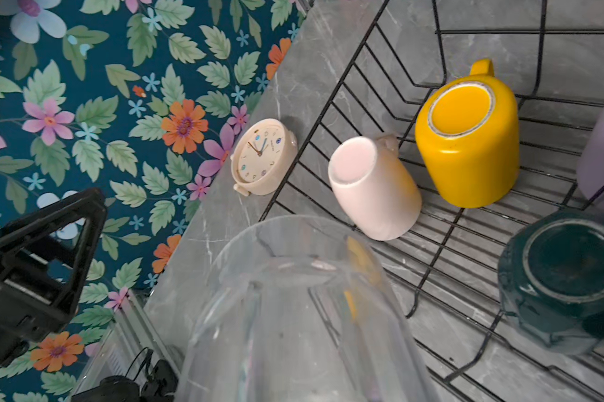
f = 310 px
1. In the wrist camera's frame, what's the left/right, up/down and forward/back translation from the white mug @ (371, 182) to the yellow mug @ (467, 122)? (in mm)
Right by 70 mm; up by 39 mm; back by 37 mm
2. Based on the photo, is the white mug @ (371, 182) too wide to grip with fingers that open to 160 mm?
No
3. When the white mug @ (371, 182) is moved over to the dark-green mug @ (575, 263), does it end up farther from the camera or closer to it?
Closer
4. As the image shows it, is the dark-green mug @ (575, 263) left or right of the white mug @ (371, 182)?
Right
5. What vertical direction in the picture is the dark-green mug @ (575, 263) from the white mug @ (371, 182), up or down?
Down
